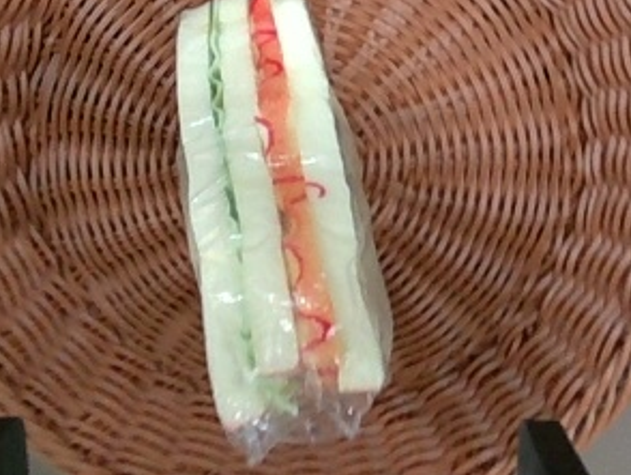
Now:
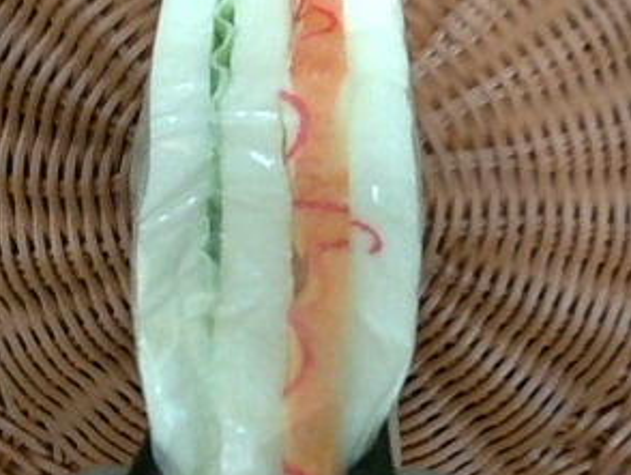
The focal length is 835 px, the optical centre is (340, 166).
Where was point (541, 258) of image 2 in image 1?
[472, 174]
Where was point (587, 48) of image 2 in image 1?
[475, 24]
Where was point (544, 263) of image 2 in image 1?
[474, 177]
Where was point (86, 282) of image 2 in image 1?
[165, 242]
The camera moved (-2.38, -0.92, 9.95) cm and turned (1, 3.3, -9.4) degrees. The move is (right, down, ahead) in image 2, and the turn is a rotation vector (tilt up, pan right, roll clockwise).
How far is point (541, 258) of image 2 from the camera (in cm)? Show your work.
Match in image 1: (472, 174)
Lens distortion: small
Without the rotation = (472, 174) rotated by (-1, -3.3, 9.4) degrees = (419, 206)
Parallax in x = 419 − 541 = -122 px
Pixels from centre = 419 − 340 = 79 px
Depth = (focal length × move right − pixels from centre × move ahead) / parallax = (835 × (-2.38) − 79 × 9.95) / (-122) = (-1987.3 − 786.05) / (-122) = -2773.35 / (-122) = 22.7 cm
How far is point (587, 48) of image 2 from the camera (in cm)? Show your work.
Match in image 1: (475, 24)
Lens distortion: small
Without the rotation = (475, 24) rotated by (-1, -3.3, 9.4) degrees = (446, 60)
Parallax in x = 446 − 587 = -141 px
Pixels from centre = 446 − 340 = 106 px
Depth = (focal length × move right − pixels from centre × move ahead) / parallax = (835 × (-2.38) − 106 × 9.95) / (-141) = (-1987.3 − 1054.7) / (-141) = -3042 / (-141) = 21.6 cm
